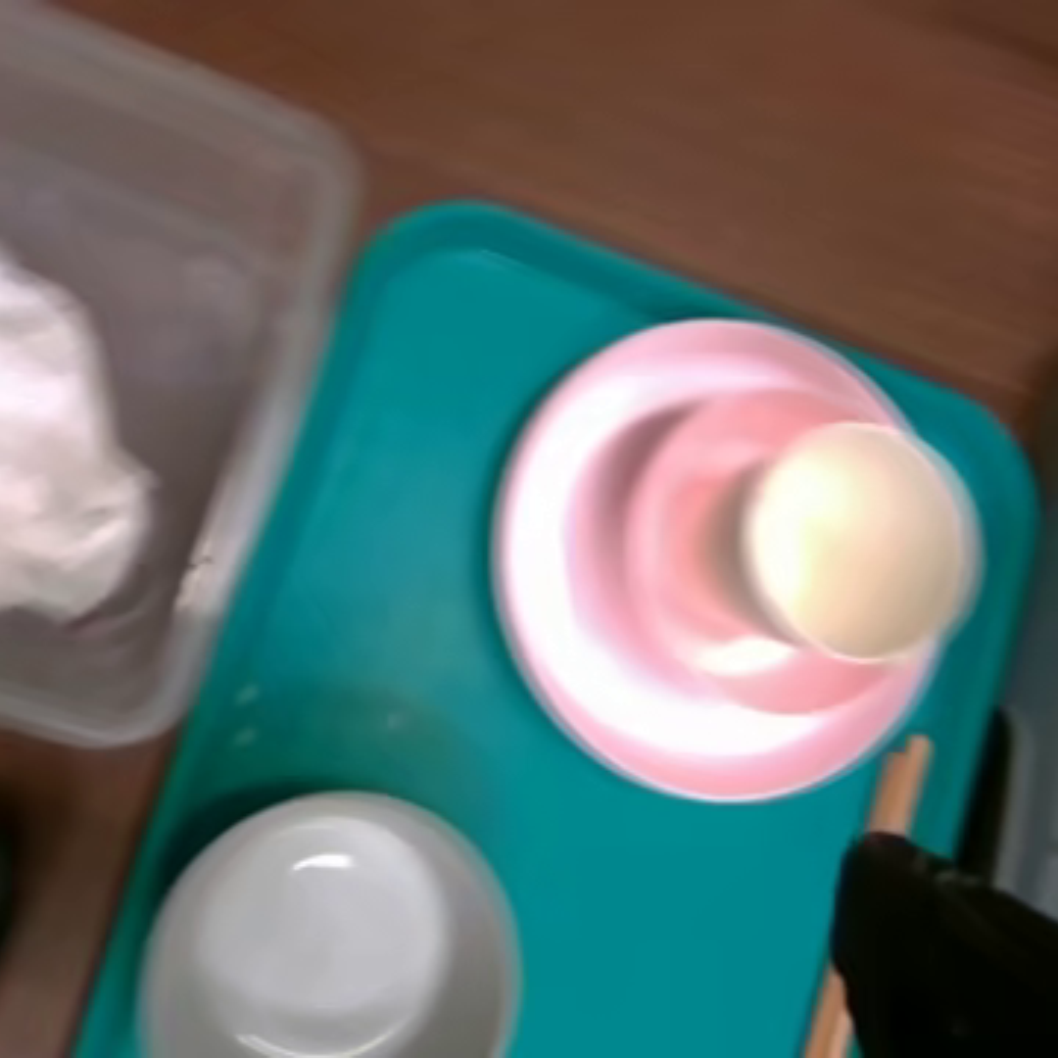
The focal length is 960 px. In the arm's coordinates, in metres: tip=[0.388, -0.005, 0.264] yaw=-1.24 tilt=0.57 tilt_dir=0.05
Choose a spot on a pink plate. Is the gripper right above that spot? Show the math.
Pink plate: at (665, 724)
Going straight down, the gripper lands at: (264, 687)
Gap right in the picture ≈ 0.155 m
Gap up in the picture ≈ -0.014 m
Picture right, in the arm's axes = (cos(yaw), sin(yaw)) = (cos(-1.24), sin(-1.24)) = (0.325, -0.946)
Picture up, in the arm's axes = (-sin(yaw), cos(yaw)) = (0.946, 0.325)
Move = gap right × picture right + gap up × picture up = 0.155 × (0.325, -0.946) + (-0.014) × (0.946, 0.325) = (0.037, -0.151) m
Target = tip + move = (0.388, -0.005) + (0.037, -0.151) = (0.425, -0.156) m
Distance to move = √(0.037² + (-0.151)²) = 0.155 m
Lined up (within 0.02 m)? 0.155 ≥ 0.02, so no
